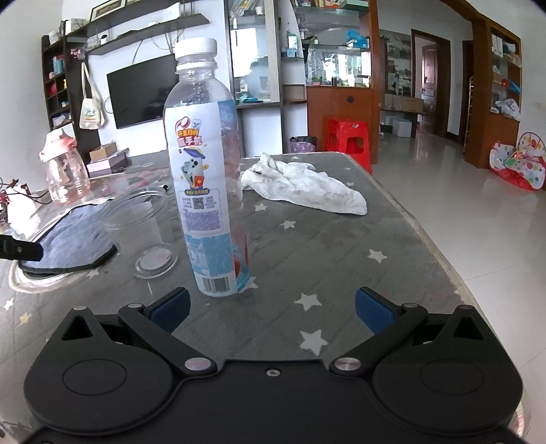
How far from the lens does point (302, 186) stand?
0.427m

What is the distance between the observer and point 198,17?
4.945 feet

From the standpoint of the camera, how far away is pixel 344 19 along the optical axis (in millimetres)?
1854

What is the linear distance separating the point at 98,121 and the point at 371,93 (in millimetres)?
2754

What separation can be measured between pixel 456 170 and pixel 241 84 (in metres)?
2.573

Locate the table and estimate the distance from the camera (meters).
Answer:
(341, 246), 0.302 meters

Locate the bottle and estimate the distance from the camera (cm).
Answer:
(208,178), 17.6 cm

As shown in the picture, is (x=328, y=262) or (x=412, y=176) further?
(x=412, y=176)

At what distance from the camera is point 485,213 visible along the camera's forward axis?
159.5cm

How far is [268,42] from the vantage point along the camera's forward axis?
5.160 ft

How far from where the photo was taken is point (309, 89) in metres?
2.064

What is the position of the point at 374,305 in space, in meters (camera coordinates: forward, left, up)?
(0.103, -0.045, -0.035)

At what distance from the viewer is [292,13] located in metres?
1.630

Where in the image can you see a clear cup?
(143, 232)

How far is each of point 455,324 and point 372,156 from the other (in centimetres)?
264.5

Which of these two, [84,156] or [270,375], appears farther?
[84,156]

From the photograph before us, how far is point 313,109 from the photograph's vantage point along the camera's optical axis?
2.153m

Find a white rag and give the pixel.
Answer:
(304, 188)

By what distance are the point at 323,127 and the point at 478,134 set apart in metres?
2.279

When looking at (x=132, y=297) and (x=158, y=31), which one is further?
(x=158, y=31)

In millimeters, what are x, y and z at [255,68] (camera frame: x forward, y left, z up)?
(1727, 137, 1243)
